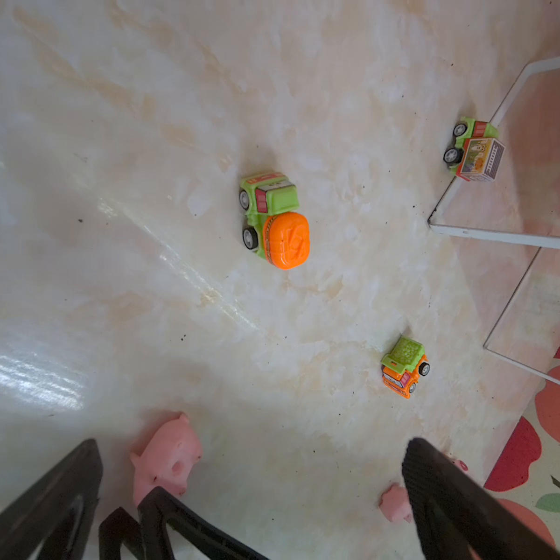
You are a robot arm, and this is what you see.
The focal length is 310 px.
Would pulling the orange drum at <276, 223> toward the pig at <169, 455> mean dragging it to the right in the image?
no
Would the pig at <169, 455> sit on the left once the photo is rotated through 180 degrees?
no
